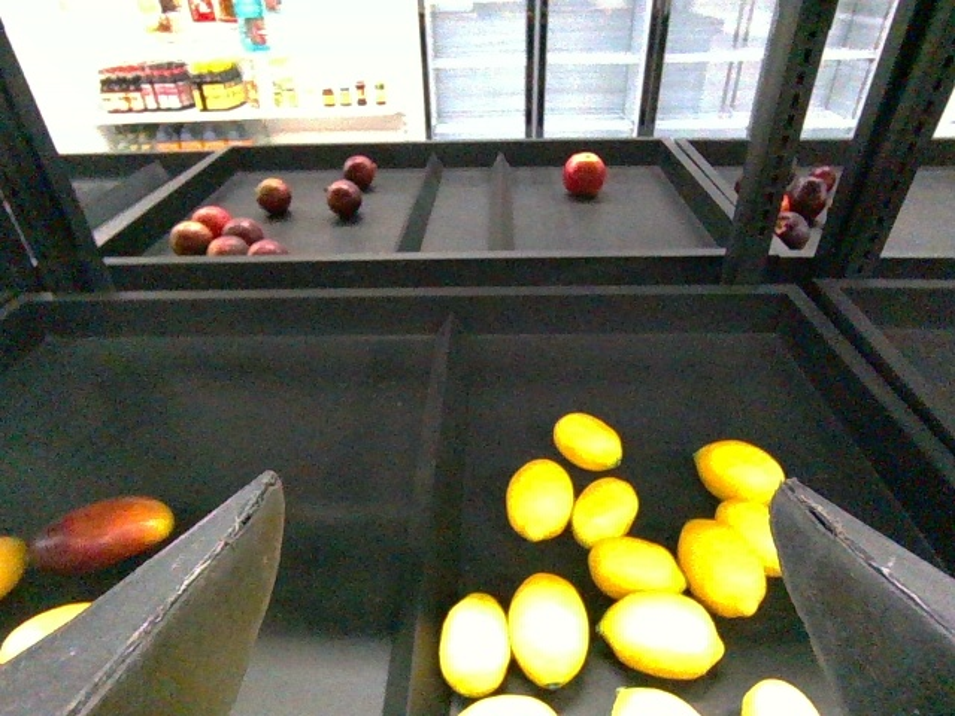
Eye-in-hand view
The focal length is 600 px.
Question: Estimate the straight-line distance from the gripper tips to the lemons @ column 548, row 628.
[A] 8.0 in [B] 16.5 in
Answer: B

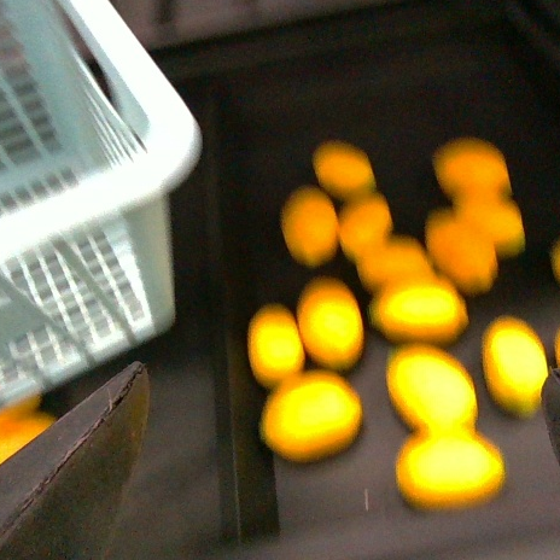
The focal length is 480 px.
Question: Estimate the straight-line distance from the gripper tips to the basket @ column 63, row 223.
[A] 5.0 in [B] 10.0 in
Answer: A

